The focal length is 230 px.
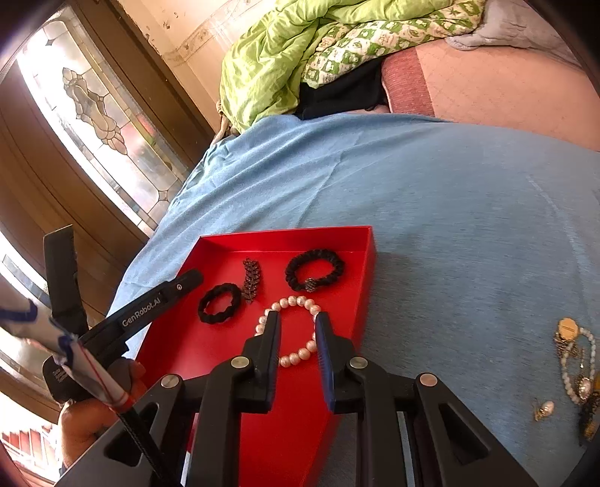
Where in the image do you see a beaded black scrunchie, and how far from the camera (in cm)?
(314,270), 23.5 cm

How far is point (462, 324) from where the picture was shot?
0.142 m

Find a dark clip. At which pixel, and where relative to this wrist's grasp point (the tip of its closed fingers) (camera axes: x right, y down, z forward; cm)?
(251, 279), offset (-5.1, -1.3, 12.4)

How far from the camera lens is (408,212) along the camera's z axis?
0.766ft

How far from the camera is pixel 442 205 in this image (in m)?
0.217

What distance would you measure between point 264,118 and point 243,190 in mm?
274

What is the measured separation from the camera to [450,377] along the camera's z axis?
0.123 metres

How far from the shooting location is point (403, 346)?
0.156 metres

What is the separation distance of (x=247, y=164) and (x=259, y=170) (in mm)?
52

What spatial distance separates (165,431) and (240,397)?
0.094 ft

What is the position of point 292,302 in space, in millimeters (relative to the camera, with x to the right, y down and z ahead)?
(-3, 42, 214)

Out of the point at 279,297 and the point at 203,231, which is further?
the point at 203,231

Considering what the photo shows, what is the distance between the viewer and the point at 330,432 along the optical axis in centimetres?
12.0

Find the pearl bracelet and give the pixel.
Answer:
[291, 330]

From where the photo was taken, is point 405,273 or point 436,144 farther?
point 436,144

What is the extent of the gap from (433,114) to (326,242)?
40.5 centimetres

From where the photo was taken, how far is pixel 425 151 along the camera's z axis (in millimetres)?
288

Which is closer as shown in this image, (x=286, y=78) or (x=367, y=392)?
(x=367, y=392)

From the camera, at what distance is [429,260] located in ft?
0.620

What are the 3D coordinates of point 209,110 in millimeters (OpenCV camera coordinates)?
(-437, -744, 920)

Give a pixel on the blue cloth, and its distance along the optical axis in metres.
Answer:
(450, 187), 0.226 metres
